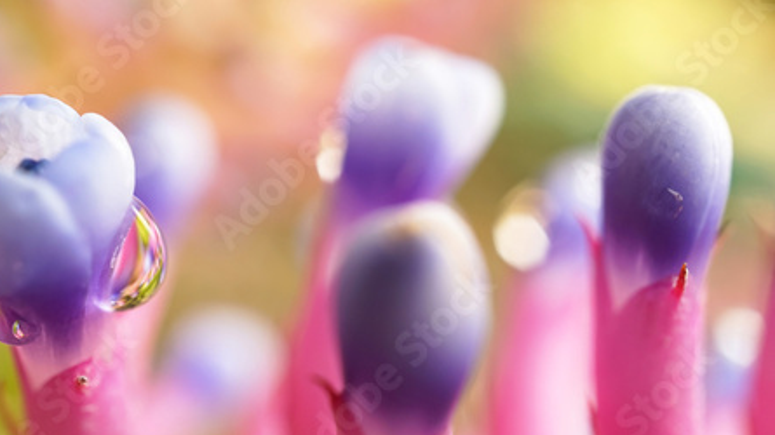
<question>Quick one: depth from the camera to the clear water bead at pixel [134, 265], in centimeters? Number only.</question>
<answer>5.4</answer>
